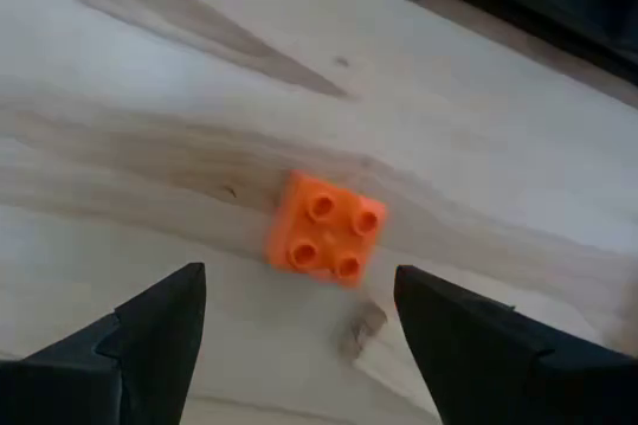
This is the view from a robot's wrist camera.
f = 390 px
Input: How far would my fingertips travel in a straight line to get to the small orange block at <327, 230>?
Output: 2.5 centimeters
